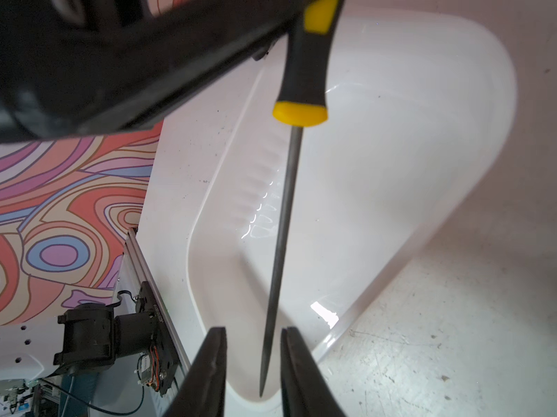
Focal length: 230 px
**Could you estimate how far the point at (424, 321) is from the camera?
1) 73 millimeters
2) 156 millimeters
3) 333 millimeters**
2

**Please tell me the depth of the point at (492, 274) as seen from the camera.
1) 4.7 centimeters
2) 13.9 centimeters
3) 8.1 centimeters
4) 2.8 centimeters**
2

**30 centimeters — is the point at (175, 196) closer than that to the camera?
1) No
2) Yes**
1

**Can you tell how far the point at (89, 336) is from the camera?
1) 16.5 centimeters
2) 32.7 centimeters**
2

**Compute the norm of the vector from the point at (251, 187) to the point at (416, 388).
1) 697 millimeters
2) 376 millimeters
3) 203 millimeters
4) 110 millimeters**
3

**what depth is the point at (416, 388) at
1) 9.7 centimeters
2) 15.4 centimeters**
2

